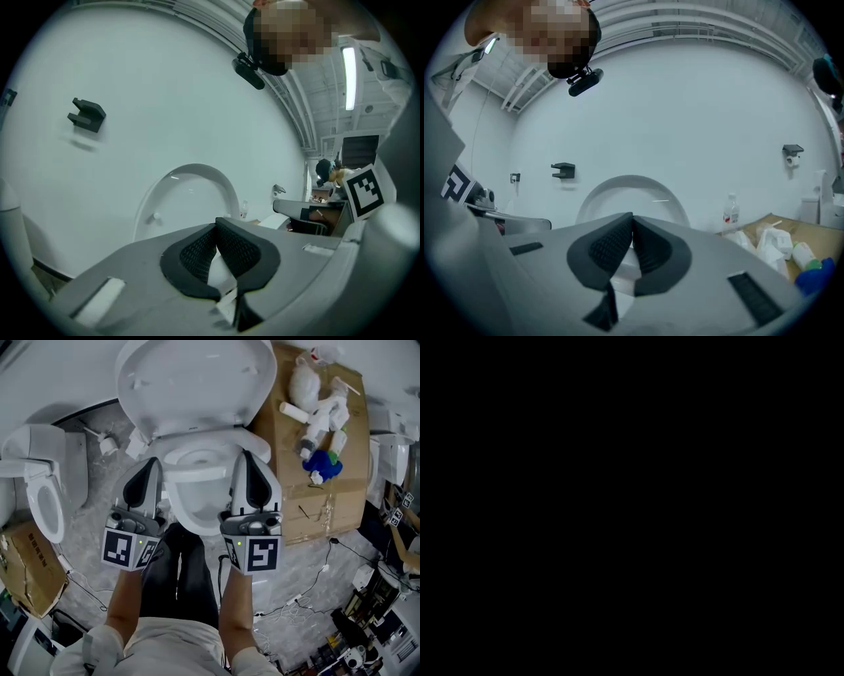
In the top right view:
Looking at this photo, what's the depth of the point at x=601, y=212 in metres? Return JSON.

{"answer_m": 0.313}

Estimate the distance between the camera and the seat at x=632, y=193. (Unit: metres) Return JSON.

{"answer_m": 0.319}

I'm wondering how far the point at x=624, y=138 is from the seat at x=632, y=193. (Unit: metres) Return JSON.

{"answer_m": 0.386}

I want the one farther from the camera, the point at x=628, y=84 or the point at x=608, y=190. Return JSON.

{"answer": "point at x=628, y=84"}

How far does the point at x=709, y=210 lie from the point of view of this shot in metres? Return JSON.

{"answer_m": 0.414}

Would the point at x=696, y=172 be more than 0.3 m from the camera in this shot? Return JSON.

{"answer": true}

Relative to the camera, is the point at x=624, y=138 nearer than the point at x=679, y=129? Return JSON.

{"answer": false}

